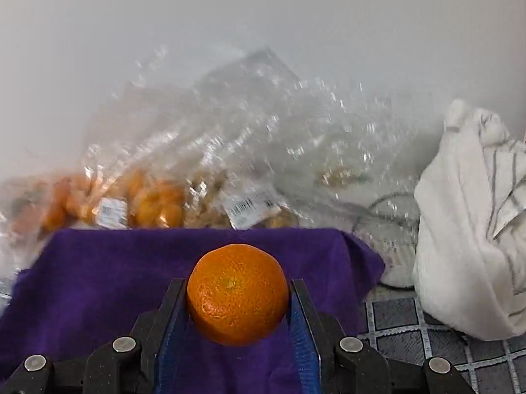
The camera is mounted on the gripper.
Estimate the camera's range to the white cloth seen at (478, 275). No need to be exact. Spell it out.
sixteen centimetres

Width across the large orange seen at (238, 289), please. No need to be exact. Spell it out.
four centimetres

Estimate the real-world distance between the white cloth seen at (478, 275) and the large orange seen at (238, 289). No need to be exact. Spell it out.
eighteen centimetres

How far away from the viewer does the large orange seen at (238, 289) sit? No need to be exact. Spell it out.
ten centimetres

